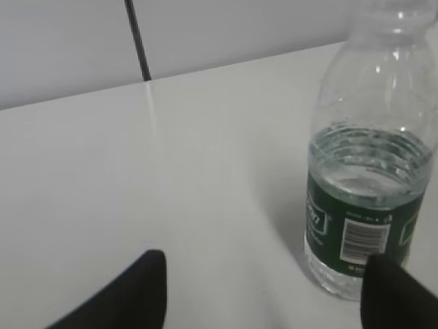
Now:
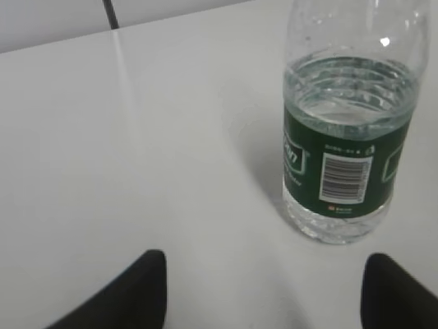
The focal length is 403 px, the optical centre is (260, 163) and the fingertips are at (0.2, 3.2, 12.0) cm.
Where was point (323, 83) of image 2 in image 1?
[344, 151]
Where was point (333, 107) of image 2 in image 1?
[352, 173]
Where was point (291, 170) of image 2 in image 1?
[313, 230]
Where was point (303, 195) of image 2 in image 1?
[324, 254]
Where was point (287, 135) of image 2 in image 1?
[310, 197]
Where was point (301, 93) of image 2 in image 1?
[323, 160]
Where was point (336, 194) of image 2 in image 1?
[356, 255]
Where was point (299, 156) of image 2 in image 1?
[321, 219]
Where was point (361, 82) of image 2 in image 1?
[378, 151]
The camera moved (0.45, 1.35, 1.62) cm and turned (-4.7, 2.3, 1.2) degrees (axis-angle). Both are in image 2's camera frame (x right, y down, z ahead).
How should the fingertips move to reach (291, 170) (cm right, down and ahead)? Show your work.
Match in image 1: (313, 230)
Lens distortion: small
Corrected for the turn = (313, 230) rotated by (4.7, -2.3, -1.2) degrees = (297, 195)
Disparity in y = 195 - 170 = 25 px
Pixels from centre = 195 - 163 = 32 px
Depth = (focal length * move down - pixels from centre * move ahead) / disparity = (403 * 1.35 - 32 * 1.62) / 25 = (544.05 - 51.84) / 25 = 492.21 / 25 = 19.7 cm
Right of the camera = (x - centre x) * depth / focal length = (291 - 260) * 19.7 / 403 = 1.5 cm
Down from the camera = (y - centre y) * depth / focal length = (170 - 163) * 19.7 / 403 = 0.3 cm
From the fingertips = (right, down, depth) - fingertips = (1.5, 0.3, 19.7) - (0.2, 3.2, 12.0) = (1.3, -2.9, 7.7) cm
Between the fingers? no
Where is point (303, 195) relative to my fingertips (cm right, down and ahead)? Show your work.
Match in image 1: (324, 254)
Lens distortion: small
Corrected for the turn = (324, 254) rotated by (4.7, -2.3, -1.2) degrees = (308, 218)
Disparity in y = 218 - 195 = 23 px
Pixels from centre = 218 - 163 = 55 px
Depth = (focal length * move down - pixels from centre * move ahead) / disparity = (403 * 1.35 - 55 * 1.62) / 23 = (544.05 - 89.1) / 23 = 454.95 / 23 = 19.8 cm
Right of the camera = (x - centre x) * depth / focal length = (303 - 260) * 19.8 / 403 = 2.1 cm
Down from the camera = (y - centre y) * depth / focal length = (195 - 163) * 19.8 / 403 = 1.6 cm
From the fingertips = (right, down, depth) - fingertips = (2.1, 1.6, 19.8) - (0.2, 3.2, 12.0) = (1.9, -1.6, 7.8) cm
Between the fingers? no
